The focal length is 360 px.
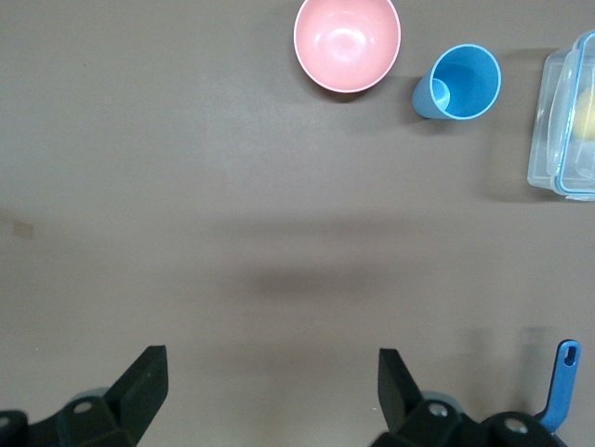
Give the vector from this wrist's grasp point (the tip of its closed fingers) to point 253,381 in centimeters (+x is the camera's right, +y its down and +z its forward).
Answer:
(-6.6, 19.7, 42.6)

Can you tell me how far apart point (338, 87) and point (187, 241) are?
314 mm

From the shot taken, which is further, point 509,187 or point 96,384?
point 96,384

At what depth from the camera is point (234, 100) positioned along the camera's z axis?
0.514 metres

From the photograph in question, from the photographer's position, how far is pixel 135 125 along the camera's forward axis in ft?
1.694

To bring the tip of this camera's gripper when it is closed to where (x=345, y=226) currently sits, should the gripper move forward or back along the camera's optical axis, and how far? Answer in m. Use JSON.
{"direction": "forward", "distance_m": 0.385}

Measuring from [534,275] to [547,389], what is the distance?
0.207m

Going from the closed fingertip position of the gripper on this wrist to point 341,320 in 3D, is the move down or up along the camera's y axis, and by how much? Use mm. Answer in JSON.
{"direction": "down", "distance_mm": 93}

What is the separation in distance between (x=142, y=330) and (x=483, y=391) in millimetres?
573

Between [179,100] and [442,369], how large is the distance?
590 mm

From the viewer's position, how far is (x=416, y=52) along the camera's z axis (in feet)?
1.666

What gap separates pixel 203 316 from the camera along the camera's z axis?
22.36 inches

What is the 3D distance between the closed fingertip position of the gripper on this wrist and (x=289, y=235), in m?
0.388

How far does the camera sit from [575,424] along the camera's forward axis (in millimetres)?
615

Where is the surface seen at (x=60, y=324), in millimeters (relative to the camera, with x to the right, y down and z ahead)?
(-379, 158, 566)

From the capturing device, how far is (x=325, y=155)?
20.86 inches

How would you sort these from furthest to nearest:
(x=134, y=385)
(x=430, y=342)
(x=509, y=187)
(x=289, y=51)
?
(x=430, y=342) > (x=509, y=187) > (x=289, y=51) > (x=134, y=385)

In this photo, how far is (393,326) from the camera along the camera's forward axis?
578mm

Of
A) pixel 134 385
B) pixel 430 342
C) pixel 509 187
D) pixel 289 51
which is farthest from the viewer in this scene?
pixel 430 342

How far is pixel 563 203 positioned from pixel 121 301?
0.704 metres

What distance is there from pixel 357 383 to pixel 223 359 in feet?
0.734

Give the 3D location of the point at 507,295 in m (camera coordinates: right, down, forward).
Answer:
(0.333, 0.113, 0.573)

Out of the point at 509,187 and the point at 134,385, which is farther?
the point at 509,187

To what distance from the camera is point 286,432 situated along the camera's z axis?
60.8 centimetres

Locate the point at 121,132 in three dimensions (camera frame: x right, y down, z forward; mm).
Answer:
(-259, -133, 518)

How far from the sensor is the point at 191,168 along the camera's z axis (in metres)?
0.528

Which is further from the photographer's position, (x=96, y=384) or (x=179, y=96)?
(x=96, y=384)
